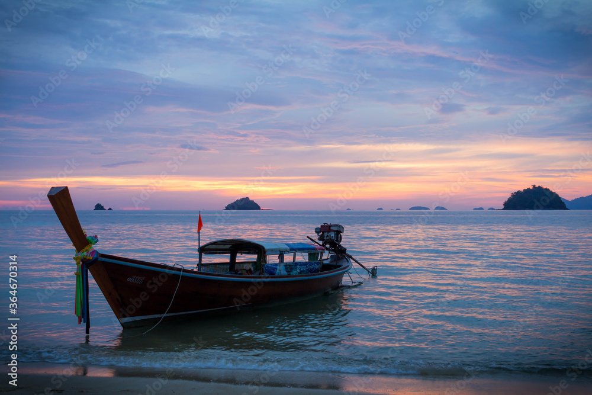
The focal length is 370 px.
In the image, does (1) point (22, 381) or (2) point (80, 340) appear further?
(2) point (80, 340)

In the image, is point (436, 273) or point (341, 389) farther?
point (436, 273)

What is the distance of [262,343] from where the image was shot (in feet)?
36.9

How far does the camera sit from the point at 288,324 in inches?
532

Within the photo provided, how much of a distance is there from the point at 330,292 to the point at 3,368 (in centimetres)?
1389

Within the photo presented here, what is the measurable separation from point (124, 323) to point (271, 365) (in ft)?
17.2

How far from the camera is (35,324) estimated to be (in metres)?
13.1

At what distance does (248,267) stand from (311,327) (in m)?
4.41

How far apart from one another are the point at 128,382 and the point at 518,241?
168ft

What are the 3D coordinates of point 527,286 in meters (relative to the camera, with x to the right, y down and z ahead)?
(12.70, 4.86, 20.44)

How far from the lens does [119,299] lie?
1117cm

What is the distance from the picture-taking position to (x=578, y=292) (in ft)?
61.0

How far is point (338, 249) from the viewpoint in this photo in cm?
2192

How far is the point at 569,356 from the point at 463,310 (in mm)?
5366

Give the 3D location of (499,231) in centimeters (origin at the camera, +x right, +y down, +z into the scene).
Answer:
(3724, 618, 6831)

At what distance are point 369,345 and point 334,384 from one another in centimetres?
344

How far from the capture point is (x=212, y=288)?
12.9 m

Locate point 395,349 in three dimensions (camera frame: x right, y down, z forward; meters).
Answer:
(2.88, 4.42, 10.84)

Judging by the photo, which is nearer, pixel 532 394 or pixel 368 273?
pixel 532 394

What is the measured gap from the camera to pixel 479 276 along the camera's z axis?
23.4 metres

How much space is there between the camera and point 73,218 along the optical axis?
30.1ft

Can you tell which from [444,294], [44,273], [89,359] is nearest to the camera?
[89,359]

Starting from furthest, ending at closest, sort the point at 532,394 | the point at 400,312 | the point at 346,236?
the point at 346,236
the point at 400,312
the point at 532,394
